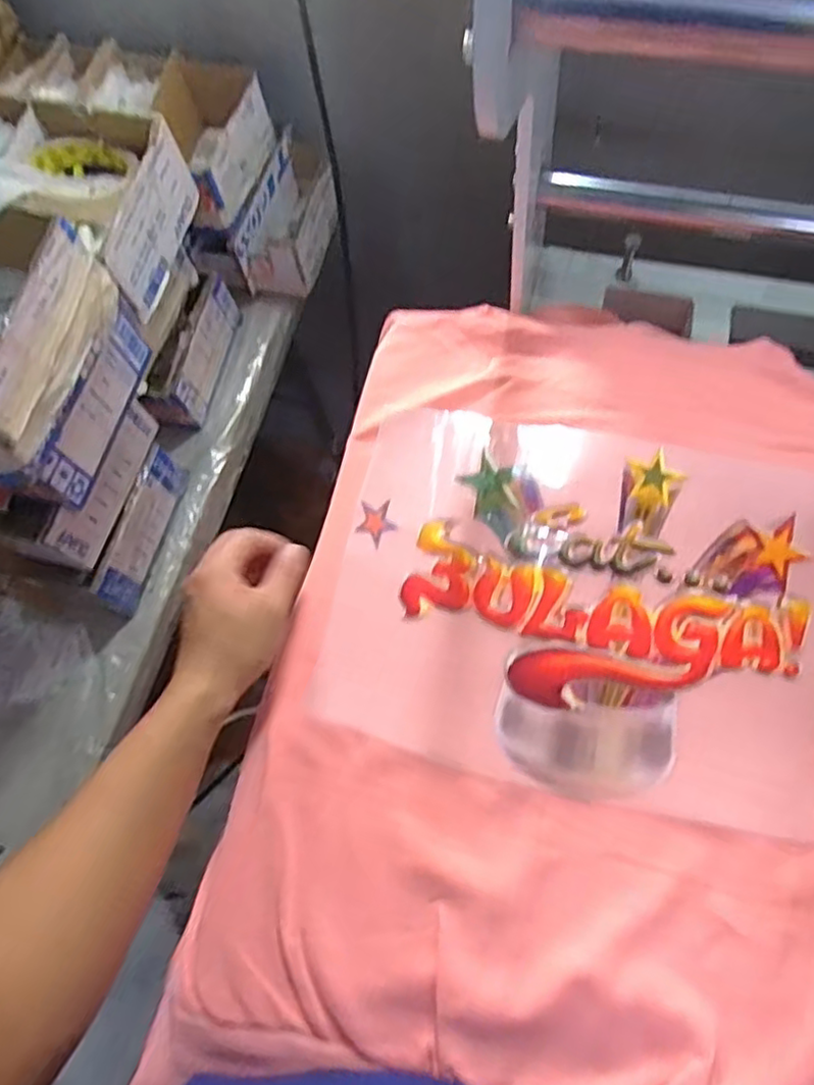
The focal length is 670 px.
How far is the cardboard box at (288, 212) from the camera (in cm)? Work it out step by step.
Edge pixels: (319, 151), (253, 295)
True size ≈ 18.0 cm
Size in pixels = √((319 - 253)² + (295 - 151)²) = 158 px
Distance = focal length · true size / size in pixels = 670 · 18.0 / 158 = 76.3 cm
